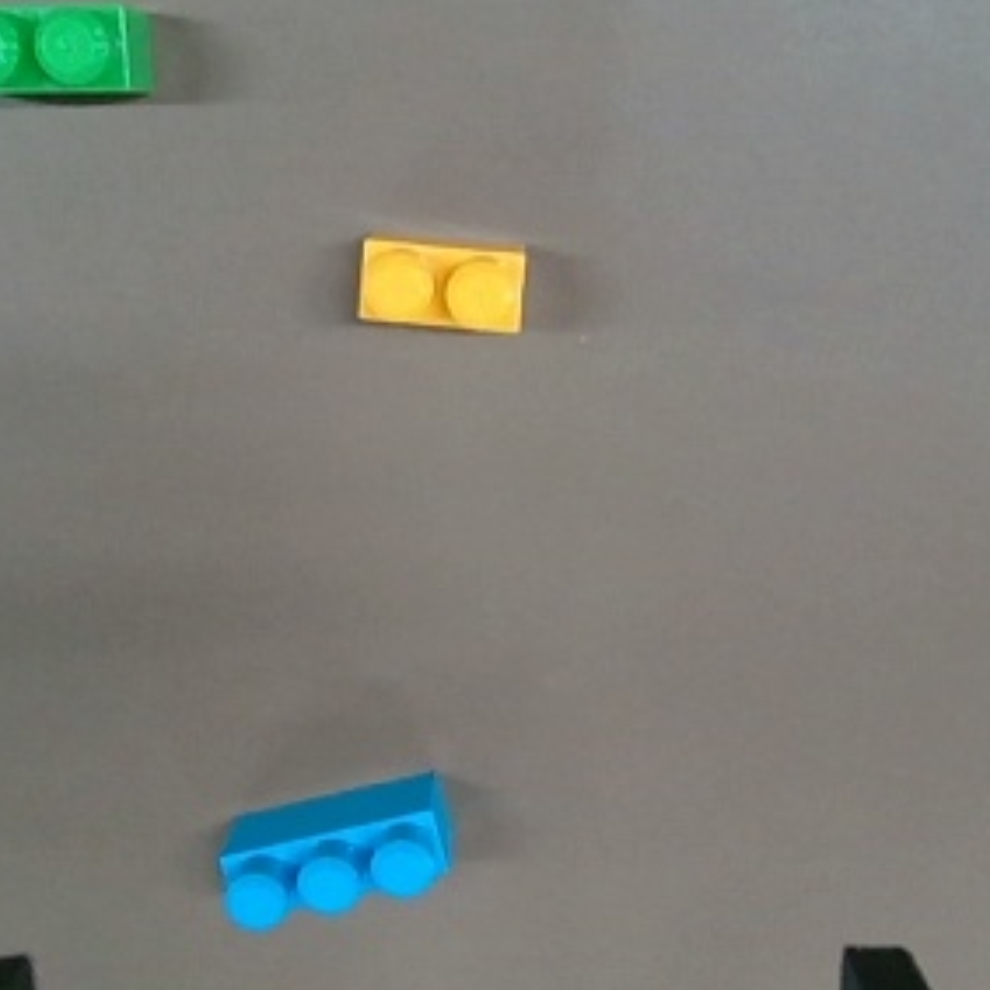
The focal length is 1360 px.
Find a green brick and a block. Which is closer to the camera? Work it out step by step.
Green brick: at (5, 47), depth ~ 48.1 cm
Block: at (316, 851), depth ~ 57.4 cm
Comparison: 48.1 < 57.4
Closer to the camera: green brick
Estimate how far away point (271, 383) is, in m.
0.57
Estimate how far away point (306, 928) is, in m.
0.63
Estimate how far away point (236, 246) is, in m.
0.55
